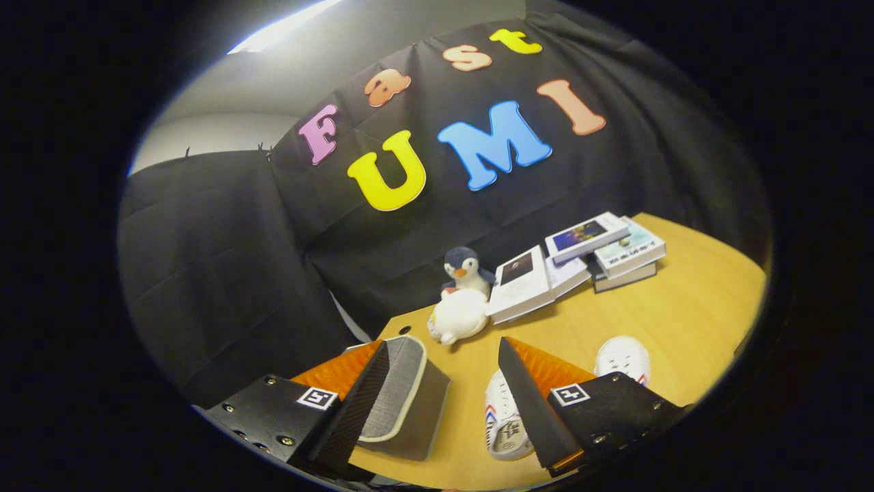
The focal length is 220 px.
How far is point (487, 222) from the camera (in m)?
0.843
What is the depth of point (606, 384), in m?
0.061
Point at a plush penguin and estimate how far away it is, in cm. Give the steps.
Pixel: (474, 279)
Opposite edges: (446, 271), (490, 273)
Span in pixels = √((490 − 446)² + (273 − 271)²) = 44 px
Actual span ≈ 13.2 cm
Depth = focal length × actual span ÷ span in pixels = 220 × 13.2 ÷ 44 = 66.0 cm
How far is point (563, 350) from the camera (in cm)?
34.7
